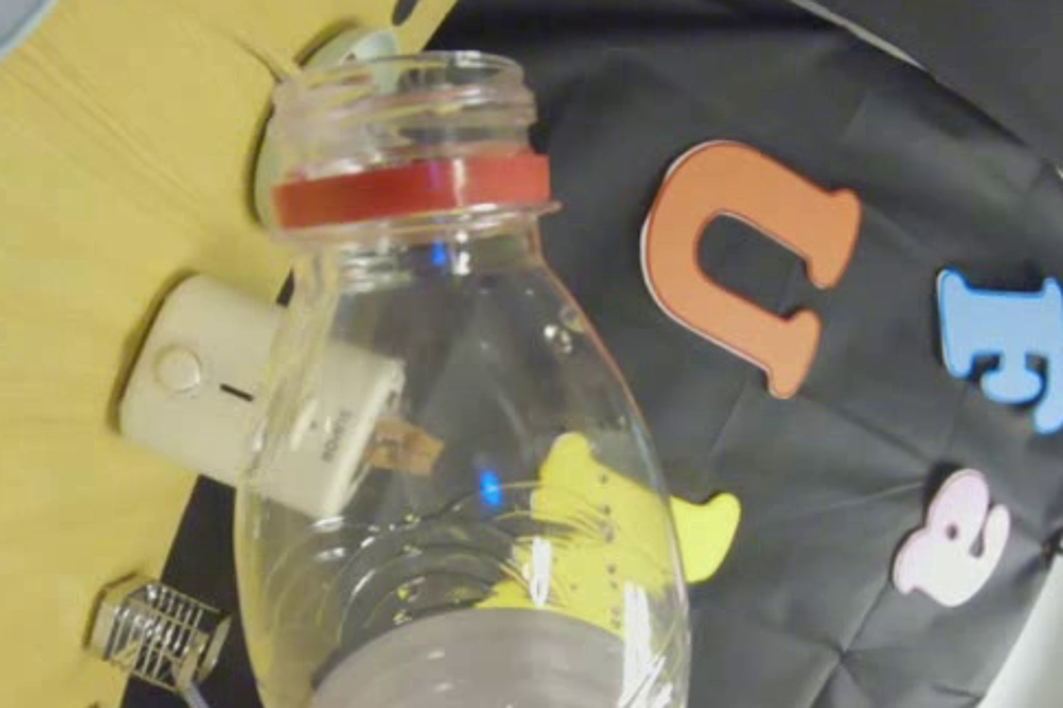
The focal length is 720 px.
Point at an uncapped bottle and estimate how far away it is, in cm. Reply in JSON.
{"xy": [461, 505], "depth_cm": 7.9}
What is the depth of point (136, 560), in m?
0.651
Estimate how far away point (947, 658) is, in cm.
109.4
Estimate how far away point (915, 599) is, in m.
1.046
